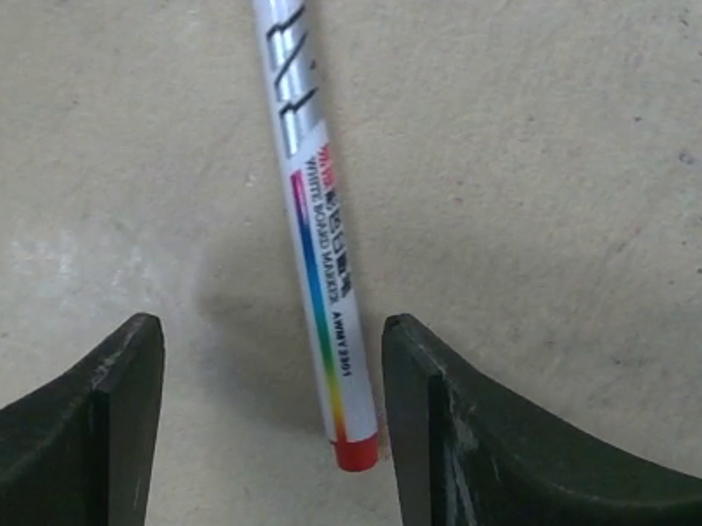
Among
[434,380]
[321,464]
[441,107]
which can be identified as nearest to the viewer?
[434,380]

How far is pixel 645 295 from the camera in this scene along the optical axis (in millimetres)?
153

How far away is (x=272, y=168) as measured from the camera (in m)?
0.15

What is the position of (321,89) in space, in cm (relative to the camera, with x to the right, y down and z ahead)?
(-0.6, -3.4, 15.0)

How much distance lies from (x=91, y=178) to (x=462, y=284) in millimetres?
82

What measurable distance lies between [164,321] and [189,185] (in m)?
0.03

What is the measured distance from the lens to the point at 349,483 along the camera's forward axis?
17.0cm

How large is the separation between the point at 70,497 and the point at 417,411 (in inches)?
2.01

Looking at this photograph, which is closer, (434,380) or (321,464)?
(434,380)

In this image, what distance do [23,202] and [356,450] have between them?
9.2 centimetres

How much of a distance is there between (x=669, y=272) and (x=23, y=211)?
136 millimetres

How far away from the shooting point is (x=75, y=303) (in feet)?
0.55

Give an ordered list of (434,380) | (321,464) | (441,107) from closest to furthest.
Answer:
(434,380)
(441,107)
(321,464)

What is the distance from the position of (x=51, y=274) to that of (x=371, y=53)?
0.283ft

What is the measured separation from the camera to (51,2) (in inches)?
5.98

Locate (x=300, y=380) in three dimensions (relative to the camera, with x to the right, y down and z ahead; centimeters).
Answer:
(-1.1, 2.6, 16.6)

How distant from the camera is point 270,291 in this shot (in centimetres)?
16.2

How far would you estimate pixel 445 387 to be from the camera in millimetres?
112

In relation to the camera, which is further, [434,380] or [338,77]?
[338,77]

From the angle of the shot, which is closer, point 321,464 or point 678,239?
point 678,239

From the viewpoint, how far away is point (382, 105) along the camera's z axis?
0.15m

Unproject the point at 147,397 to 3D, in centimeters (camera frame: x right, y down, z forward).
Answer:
(-3.5, 2.3, 12.7)

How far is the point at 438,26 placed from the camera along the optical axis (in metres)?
0.14
